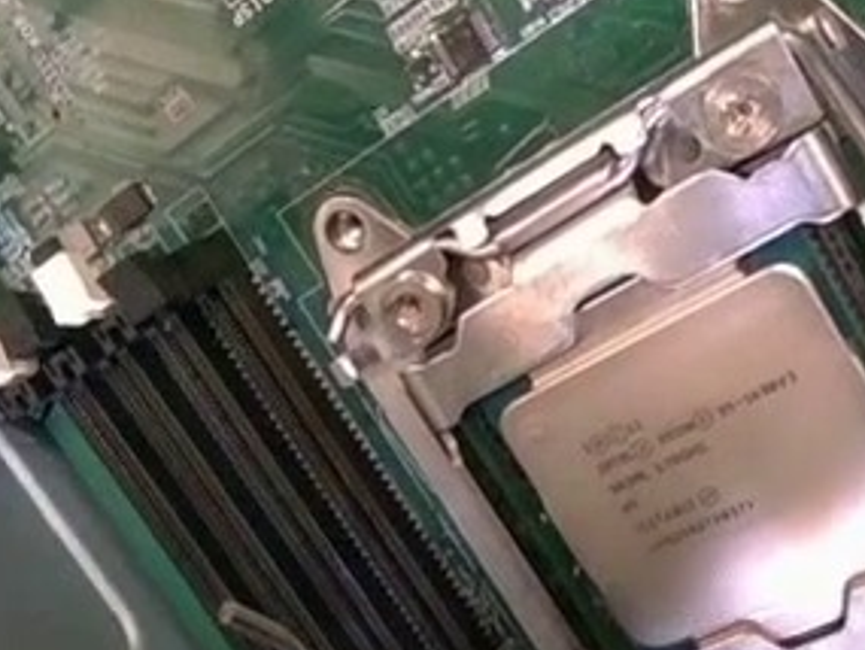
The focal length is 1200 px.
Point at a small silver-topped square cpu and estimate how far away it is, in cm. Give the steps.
Location: (711, 451)
Edges: (635, 324), (819, 628)
Size in pixels = √((819 − 635)² + (628 − 324)²) = 355 px
Actual size ≈ 4.5 cm
Distance = focal length × actual size ÷ size in pixels = 1200 × 4.5 ÷ 355 = 15.2 cm
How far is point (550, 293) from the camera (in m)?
0.143
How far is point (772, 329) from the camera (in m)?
0.137
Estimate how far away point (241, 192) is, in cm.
15.9
